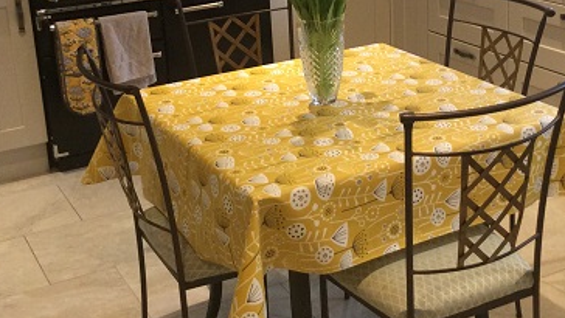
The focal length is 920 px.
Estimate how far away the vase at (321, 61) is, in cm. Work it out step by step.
Edges: (321, 21), (321, 106)
Real size ~ 22.6 cm
Apparent size = 106 - 21 = 85 px
Depth = focal length * real size / apparent size = 920 * 22.6 / 85 = 244.6 cm
